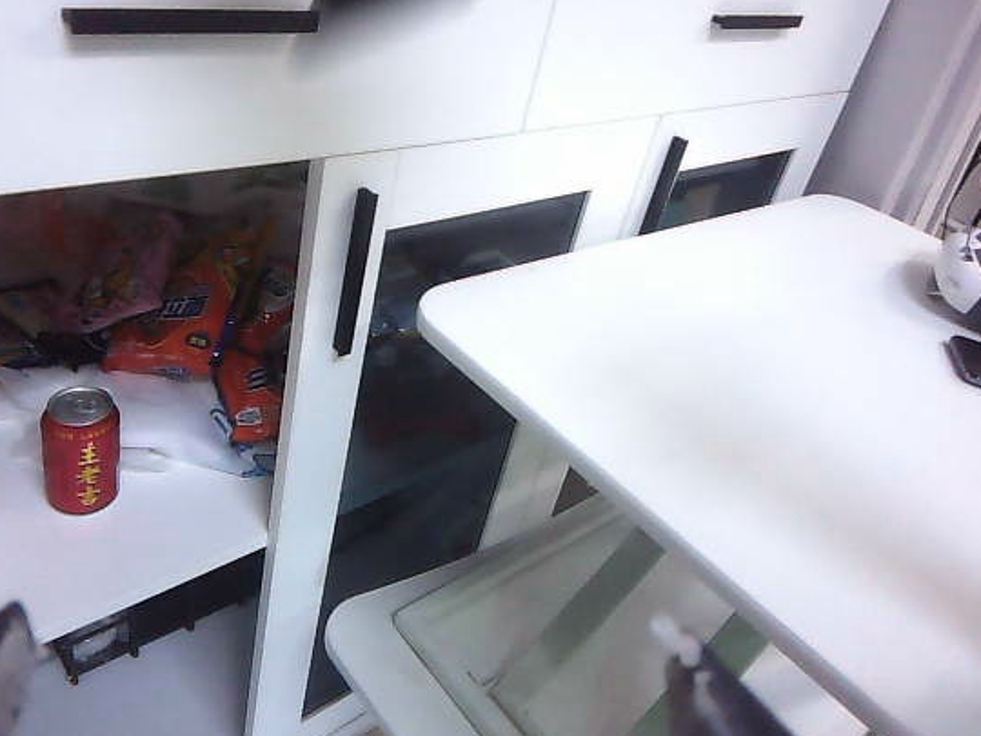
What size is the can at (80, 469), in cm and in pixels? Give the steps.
Real span ≈ 12.1 cm
Endpoints: (80, 387), (80, 515)
Apparent span = 515 - 387 = 128 px
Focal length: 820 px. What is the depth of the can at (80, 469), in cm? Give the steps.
Depth = focal length × real span / apparent span = 820 × 12.1 / 128 = 77.5 cm
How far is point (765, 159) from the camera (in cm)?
101.4
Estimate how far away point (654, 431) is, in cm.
56.5
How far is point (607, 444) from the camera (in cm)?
54.5
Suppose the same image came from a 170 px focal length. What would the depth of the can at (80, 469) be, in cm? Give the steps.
Depth = focal length × real span / apparent span = 170 × 12.1 / 128 = 16.1 cm
